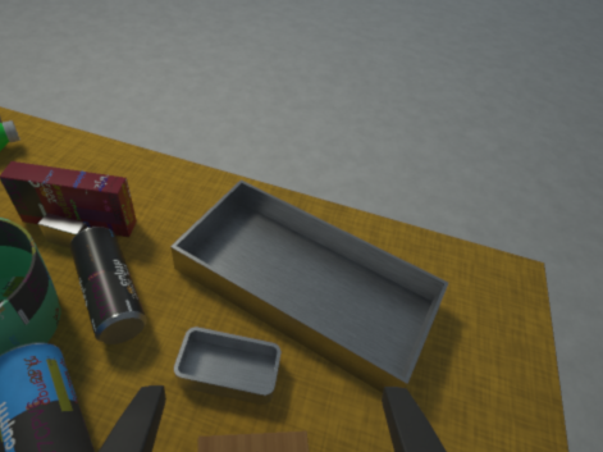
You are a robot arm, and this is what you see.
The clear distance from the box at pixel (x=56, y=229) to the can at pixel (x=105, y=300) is 1 cm.
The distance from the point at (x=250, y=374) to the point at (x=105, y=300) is 17 cm.
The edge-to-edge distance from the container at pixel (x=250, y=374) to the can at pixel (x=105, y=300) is 5 cm.
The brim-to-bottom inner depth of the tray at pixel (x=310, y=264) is 4 cm.
